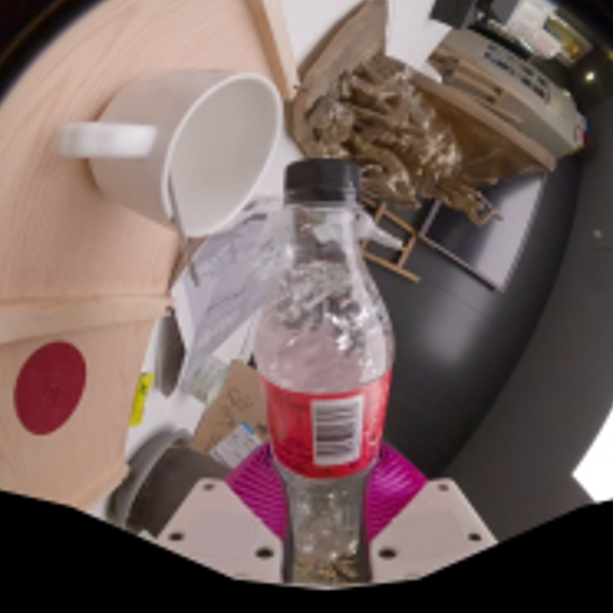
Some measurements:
Which of these is closer to the viewer: pixel [192, 229] or pixel [545, 176]?
Pixel [192, 229].
how far behind pixel [252, 130], depth-wise, is pixel [159, 525]? Write numbers in words.
Fifteen centimetres.
Depth comparison between pixel [479, 304] and pixel [482, 169]: which is farther?
Pixel [479, 304].
